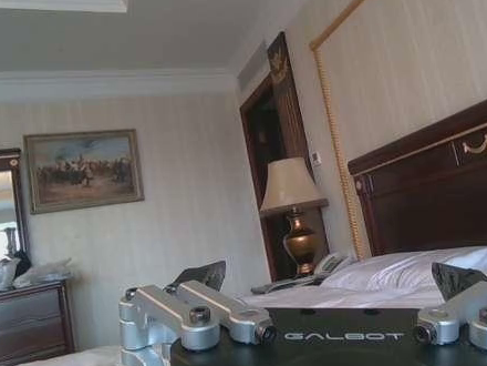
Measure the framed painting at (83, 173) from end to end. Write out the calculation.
Real size ≈ 61.4 cm
Opposite edges: (79, 132), (88, 207)
Size in the image = √((88 − 79)² + (207 − 132)²) = 76 px
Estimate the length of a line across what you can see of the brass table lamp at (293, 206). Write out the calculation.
Real size ≈ 61.0 cm
Opposite edges: (270, 164), (317, 249)
Size in the image = √((317 − 270)² + (249 − 164)²) = 97 px
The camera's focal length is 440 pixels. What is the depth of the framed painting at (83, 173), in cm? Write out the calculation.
Depth = focal length × real size / size in the image = 440 × 61.4 / 76 = 355.5 cm
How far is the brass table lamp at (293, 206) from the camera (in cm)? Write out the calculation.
Depth = focal length × real size / size in the image = 440 × 61.0 / 97 = 276.7 cm
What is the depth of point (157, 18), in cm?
304.5
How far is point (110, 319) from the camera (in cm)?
331.5
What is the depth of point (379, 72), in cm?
217.5
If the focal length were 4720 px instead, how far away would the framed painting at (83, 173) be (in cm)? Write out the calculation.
Depth = focal length × real size / size in the image = 4720 × 61.4 / 76 = 3813.3 cm
